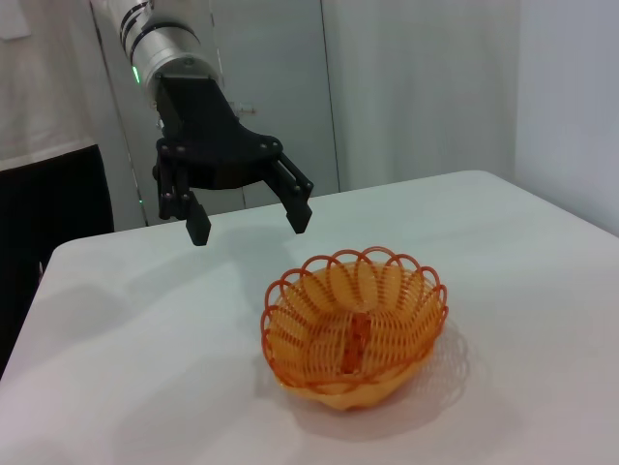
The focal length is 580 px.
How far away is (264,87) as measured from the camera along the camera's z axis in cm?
206.9

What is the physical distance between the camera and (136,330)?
54.5 cm

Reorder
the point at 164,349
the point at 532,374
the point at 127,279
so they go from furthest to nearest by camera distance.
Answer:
the point at 127,279 > the point at 164,349 > the point at 532,374

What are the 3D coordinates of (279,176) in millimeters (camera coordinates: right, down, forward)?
(-27, -41, 423)

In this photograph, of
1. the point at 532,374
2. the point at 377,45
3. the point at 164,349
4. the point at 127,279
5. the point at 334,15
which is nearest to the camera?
the point at 532,374

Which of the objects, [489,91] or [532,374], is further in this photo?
[489,91]

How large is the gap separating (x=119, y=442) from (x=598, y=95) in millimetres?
602

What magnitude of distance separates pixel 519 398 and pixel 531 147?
48.4cm

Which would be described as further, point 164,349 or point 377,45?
point 377,45

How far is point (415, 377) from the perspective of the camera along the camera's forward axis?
0.45 metres

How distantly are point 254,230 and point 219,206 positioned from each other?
150.2cm

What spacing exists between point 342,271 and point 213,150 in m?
0.19

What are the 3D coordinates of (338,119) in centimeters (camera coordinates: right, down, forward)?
(8.2, -40.9, 209.6)

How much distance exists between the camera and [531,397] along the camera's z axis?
42.2cm

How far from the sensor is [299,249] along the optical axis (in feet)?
2.24

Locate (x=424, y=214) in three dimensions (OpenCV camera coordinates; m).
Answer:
(0.138, -0.025, 0.749)

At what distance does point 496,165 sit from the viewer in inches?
45.47

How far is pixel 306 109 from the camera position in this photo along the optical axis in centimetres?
212.5

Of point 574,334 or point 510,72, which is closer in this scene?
point 574,334

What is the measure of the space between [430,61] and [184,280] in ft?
3.06

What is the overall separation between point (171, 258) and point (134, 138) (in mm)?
1483

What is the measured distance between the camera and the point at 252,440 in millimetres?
404

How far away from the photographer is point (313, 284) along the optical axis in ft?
1.71
